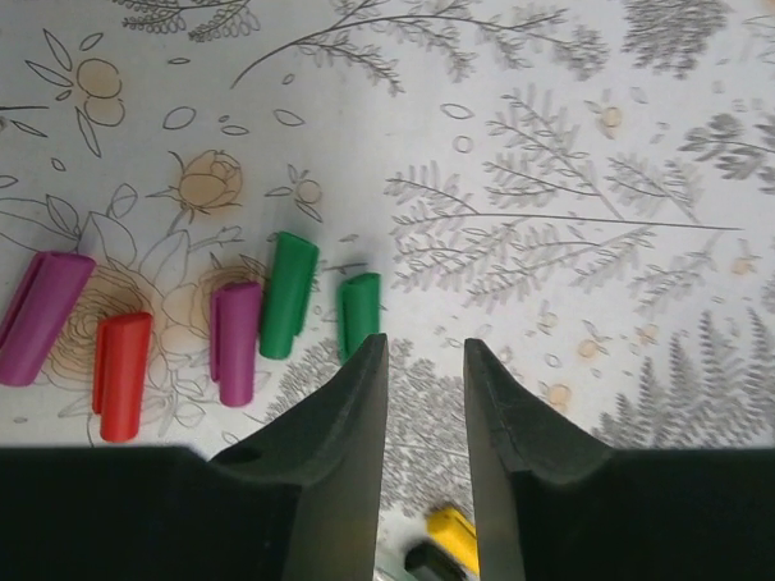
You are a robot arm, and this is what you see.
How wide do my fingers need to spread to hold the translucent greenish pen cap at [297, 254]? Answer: 14 millimeters.
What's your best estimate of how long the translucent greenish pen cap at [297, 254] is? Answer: 41 millimeters.
